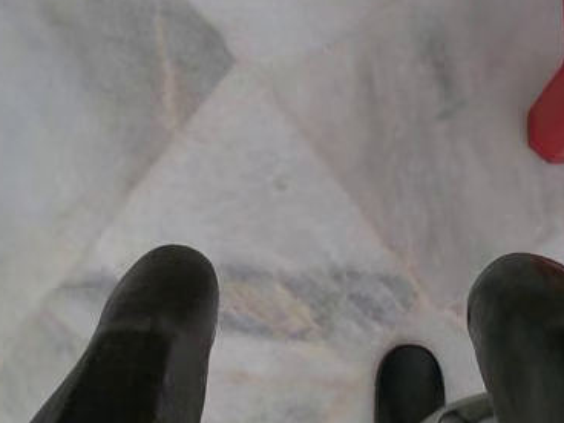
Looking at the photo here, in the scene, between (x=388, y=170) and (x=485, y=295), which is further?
(x=388, y=170)

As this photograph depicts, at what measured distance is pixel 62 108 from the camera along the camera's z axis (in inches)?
29.79

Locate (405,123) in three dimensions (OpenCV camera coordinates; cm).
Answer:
(13.7, -9.7, 70.1)

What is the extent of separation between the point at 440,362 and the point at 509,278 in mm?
577

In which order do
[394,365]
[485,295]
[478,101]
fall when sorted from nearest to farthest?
[485,295], [394,365], [478,101]

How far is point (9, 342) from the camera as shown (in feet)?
2.322

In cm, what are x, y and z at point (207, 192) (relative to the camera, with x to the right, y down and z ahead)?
(-8.4, -2.0, 71.0)

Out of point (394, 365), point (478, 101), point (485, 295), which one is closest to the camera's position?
point (485, 295)

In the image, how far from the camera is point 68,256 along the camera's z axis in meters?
0.718

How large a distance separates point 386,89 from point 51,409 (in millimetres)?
679

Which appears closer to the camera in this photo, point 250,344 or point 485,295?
point 485,295

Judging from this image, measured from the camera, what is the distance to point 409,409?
1.909 ft

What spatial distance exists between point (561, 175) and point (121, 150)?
1.617ft

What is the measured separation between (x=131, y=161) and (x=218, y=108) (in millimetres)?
118

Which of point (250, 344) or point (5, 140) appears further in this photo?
point (5, 140)

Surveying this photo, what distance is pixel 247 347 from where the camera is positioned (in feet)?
2.187

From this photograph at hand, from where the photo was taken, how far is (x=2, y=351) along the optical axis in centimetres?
70.7

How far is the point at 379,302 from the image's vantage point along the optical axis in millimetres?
660

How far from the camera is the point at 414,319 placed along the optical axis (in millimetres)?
652

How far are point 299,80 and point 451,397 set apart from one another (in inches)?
15.30

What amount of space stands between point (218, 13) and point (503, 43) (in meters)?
0.331

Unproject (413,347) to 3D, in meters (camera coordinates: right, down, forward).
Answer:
(0.137, 0.143, 0.642)

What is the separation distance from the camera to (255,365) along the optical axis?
2.169ft
